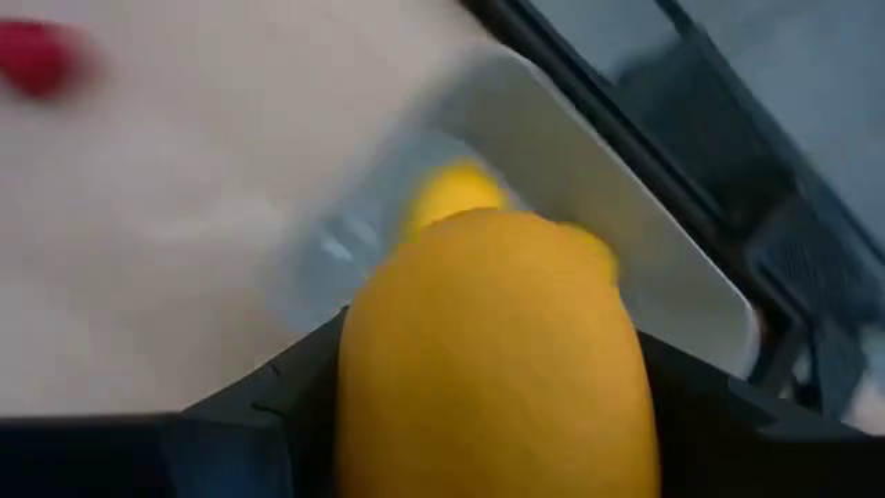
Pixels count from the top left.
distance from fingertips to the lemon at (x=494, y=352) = 1.8in
